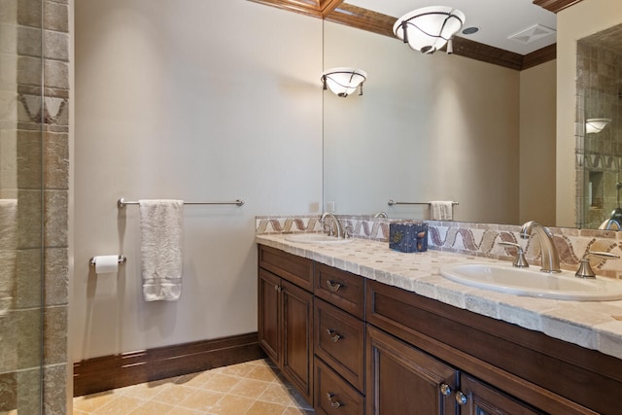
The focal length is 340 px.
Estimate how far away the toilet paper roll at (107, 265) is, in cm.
182.9
